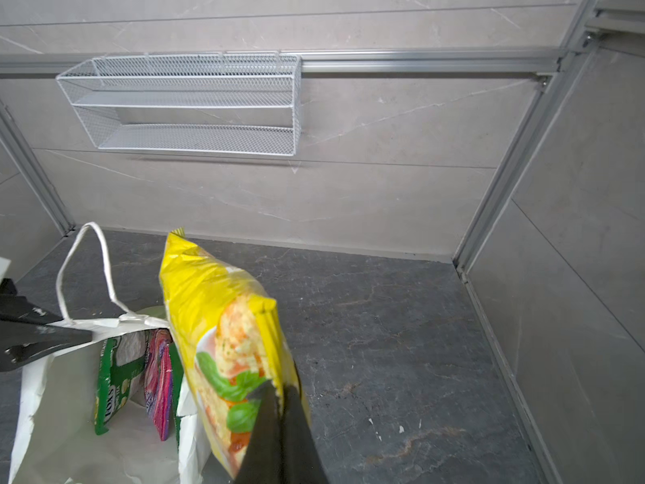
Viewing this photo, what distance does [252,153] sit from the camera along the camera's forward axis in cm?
49.9

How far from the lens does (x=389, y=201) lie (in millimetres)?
692

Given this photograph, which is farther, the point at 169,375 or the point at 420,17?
the point at 420,17

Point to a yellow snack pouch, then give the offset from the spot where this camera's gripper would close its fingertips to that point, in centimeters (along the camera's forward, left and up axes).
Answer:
(214,310), offset (0.0, 2.4, 2.7)

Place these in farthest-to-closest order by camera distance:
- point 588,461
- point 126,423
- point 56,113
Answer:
point 56,113 > point 588,461 > point 126,423

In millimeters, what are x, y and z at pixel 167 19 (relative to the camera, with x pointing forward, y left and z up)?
(474, 293, 393)

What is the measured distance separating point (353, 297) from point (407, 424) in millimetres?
247

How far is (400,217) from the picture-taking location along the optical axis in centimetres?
71.8

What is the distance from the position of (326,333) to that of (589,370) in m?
0.39

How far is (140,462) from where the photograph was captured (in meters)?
0.32

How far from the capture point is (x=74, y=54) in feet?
1.63

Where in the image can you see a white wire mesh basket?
(184, 100)

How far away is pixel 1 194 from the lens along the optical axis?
595 mm

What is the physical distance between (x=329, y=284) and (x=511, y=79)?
50.0 centimetres

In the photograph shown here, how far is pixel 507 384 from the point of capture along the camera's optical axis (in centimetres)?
54.7

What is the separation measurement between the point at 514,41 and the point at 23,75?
1.00m

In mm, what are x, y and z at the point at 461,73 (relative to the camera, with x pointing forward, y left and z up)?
(529, -243, 283)

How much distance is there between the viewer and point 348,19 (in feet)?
1.57

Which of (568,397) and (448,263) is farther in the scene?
(448,263)
